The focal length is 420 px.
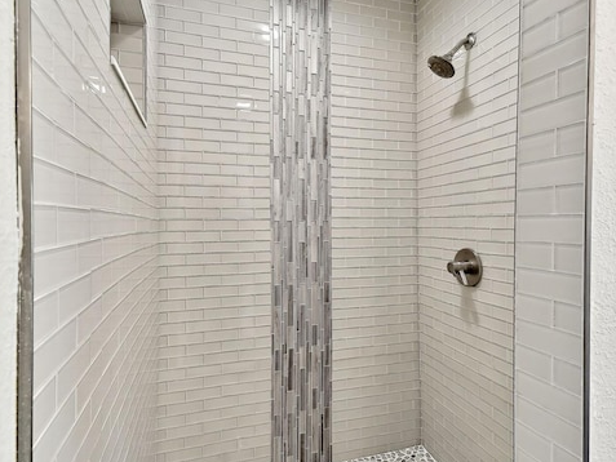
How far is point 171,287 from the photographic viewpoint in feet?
5.54

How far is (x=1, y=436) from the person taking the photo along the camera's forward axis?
1.16ft

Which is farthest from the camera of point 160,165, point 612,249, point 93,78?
point 160,165

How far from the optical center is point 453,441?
69.0 inches

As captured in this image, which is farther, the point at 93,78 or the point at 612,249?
the point at 612,249

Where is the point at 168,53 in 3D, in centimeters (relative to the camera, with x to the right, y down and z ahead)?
(-56, -71, 170)

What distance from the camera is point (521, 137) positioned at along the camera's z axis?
970 millimetres

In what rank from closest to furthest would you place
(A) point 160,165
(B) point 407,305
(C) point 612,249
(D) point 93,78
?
(D) point 93,78 < (C) point 612,249 < (A) point 160,165 < (B) point 407,305

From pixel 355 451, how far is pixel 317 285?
80cm

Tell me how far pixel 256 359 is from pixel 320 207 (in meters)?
0.73

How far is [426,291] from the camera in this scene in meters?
1.94

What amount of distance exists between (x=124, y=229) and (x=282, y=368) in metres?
1.07

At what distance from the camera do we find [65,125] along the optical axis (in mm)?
552

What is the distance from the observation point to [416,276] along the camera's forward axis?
78.7 inches

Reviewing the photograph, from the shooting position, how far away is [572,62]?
0.86 meters

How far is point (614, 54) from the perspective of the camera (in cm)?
85

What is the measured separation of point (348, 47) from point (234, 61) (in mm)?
532

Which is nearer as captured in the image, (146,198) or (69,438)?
(69,438)

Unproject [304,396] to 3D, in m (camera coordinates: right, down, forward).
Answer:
(-0.02, 0.74, 1.83)

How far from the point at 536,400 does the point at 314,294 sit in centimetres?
106

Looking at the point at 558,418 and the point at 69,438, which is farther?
the point at 558,418

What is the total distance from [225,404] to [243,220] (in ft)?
2.59

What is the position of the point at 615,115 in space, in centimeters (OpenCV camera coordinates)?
(62, -23, 85)
